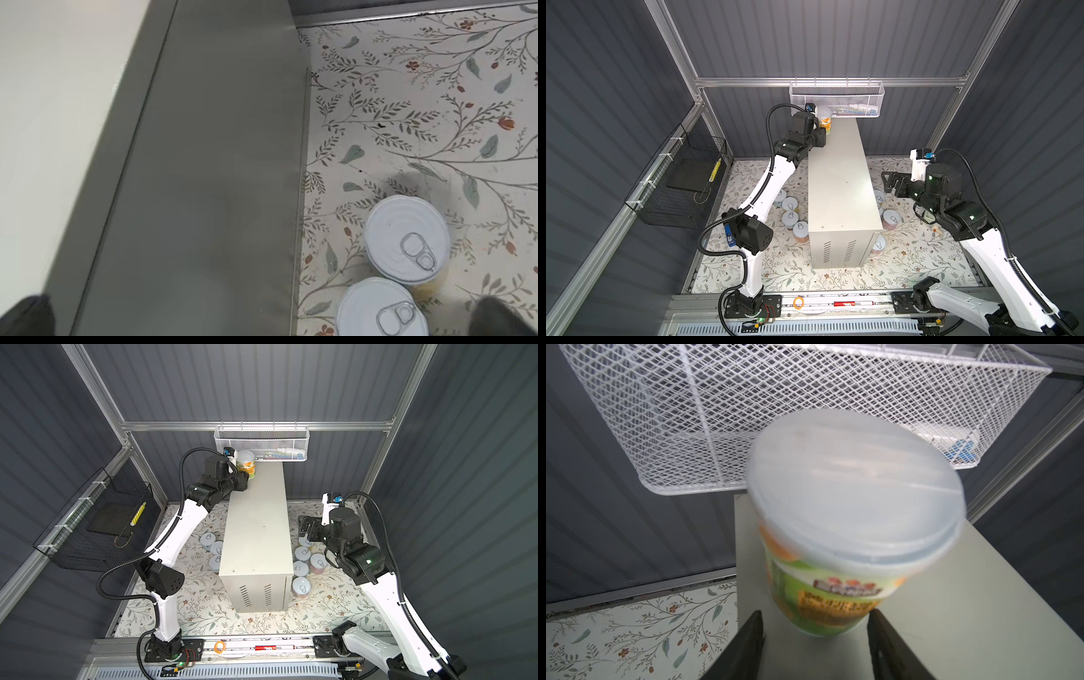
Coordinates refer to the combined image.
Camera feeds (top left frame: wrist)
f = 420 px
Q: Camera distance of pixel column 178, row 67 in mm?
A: About 216 mm.
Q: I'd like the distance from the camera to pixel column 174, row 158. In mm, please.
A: About 215 mm.
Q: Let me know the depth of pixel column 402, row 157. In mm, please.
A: About 504 mm.
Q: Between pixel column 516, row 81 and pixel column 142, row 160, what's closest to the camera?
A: Pixel column 142, row 160.
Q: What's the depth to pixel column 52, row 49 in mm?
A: About 194 mm.
